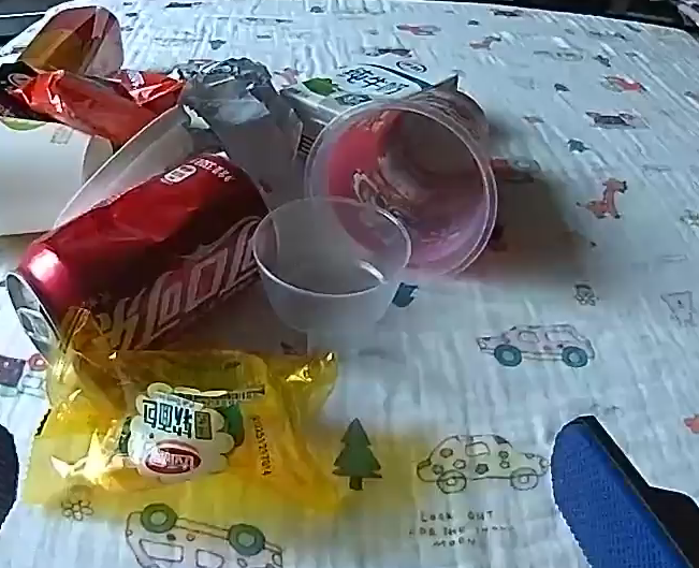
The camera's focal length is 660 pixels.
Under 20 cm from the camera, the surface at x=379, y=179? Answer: no
